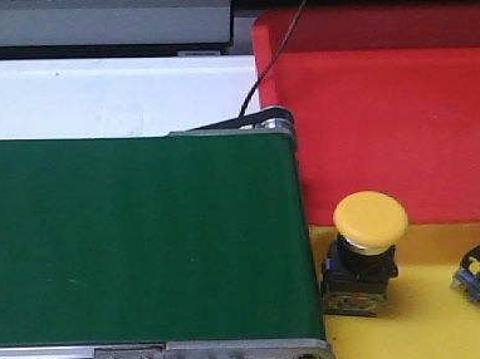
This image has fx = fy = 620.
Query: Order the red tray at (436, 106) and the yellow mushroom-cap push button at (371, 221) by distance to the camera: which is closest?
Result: The yellow mushroom-cap push button
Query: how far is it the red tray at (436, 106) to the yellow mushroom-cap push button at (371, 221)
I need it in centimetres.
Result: 23.4 centimetres
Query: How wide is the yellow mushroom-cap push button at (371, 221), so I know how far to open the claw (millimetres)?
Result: 36 millimetres
